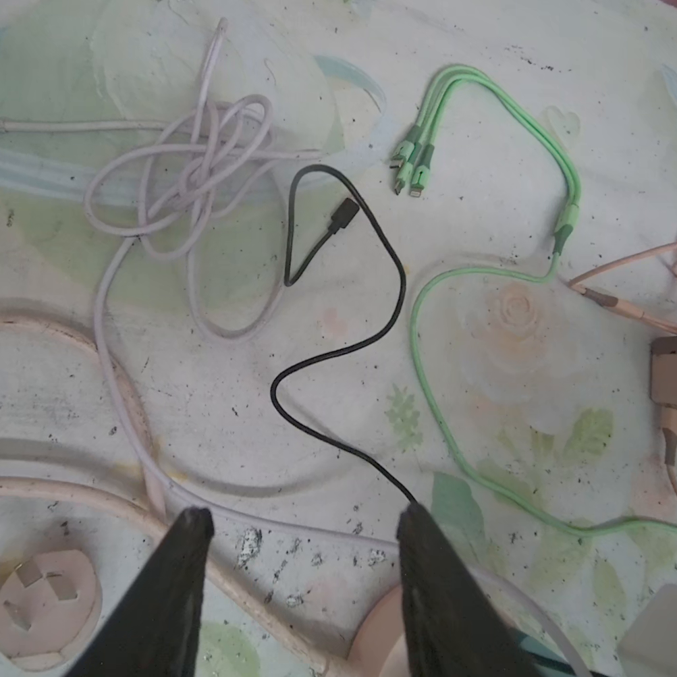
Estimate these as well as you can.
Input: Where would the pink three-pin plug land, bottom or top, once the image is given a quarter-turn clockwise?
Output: top
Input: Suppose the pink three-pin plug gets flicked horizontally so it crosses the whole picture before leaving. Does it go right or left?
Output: right
